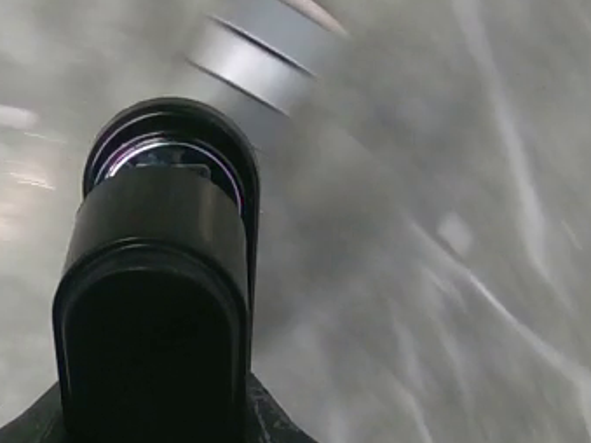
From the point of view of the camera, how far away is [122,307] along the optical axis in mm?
93

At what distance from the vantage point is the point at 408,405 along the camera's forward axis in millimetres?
229

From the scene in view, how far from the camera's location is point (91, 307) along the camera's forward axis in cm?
9.3

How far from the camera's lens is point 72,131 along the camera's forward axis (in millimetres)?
202

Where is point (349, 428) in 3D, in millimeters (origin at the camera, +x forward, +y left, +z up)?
(225, -18, -69)

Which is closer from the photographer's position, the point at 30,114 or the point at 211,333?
the point at 211,333

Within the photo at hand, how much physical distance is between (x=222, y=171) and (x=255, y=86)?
0.068 metres

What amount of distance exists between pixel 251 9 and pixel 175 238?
122mm

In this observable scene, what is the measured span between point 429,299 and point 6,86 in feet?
0.483

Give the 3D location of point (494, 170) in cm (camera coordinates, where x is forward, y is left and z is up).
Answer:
(22.8, -6.1, 1.5)

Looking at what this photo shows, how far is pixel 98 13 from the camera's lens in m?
0.202

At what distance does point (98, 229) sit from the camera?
98 mm

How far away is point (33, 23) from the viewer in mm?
198

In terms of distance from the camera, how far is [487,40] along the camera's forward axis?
0.225m

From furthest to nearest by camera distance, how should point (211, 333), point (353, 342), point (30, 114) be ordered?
point (353, 342) → point (30, 114) → point (211, 333)

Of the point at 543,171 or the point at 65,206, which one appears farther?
the point at 543,171

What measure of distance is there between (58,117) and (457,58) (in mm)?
122

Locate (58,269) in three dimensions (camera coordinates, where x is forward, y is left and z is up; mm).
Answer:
(204, 73, -14)

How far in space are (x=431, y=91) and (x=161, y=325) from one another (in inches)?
5.96

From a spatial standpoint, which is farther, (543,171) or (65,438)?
(543,171)

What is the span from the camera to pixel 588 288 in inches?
9.35

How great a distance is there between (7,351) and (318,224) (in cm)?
10.6

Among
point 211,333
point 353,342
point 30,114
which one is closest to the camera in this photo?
point 211,333
